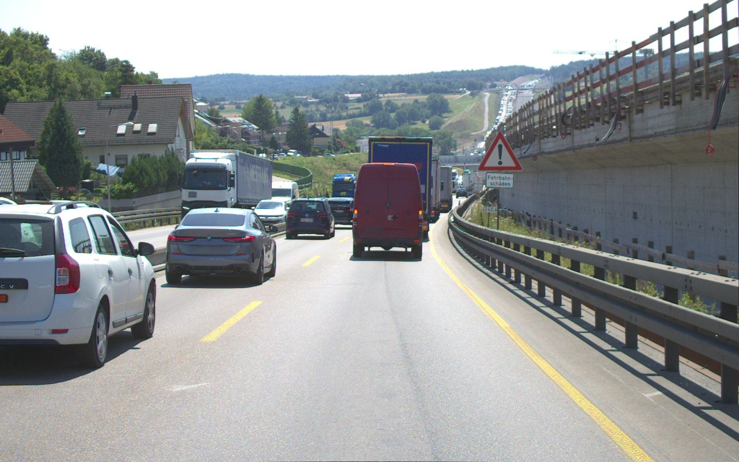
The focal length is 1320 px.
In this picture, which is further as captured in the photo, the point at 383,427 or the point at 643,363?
the point at 643,363

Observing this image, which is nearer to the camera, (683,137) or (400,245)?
(683,137)

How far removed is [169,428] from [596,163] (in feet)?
124

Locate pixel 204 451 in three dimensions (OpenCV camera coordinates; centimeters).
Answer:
(-100, 137, 809)

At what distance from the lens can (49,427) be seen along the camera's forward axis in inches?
348

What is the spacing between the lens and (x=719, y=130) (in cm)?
2476

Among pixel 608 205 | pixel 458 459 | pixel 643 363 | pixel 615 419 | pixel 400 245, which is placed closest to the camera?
pixel 458 459

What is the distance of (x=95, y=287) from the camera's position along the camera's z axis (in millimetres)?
11621

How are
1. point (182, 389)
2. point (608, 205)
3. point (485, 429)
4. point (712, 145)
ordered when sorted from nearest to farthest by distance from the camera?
point (485, 429) → point (182, 389) → point (712, 145) → point (608, 205)

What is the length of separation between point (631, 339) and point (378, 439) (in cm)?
733

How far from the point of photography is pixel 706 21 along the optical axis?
2509cm

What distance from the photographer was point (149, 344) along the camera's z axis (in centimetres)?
1420

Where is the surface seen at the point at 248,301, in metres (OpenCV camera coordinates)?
(-1.85, 1.16, 20.52)

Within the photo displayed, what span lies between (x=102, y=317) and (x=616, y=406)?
470cm

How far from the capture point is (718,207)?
2917 centimetres

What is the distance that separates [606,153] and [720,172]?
449 inches

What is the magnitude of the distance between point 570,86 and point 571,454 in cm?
3680

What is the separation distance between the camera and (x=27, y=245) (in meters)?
11.1

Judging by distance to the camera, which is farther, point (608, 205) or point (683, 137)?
point (608, 205)

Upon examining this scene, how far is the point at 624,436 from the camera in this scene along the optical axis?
8778 mm

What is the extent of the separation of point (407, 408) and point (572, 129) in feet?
115

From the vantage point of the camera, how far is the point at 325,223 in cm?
5221

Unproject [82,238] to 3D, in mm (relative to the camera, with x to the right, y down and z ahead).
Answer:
(-2563, 111, 11904)
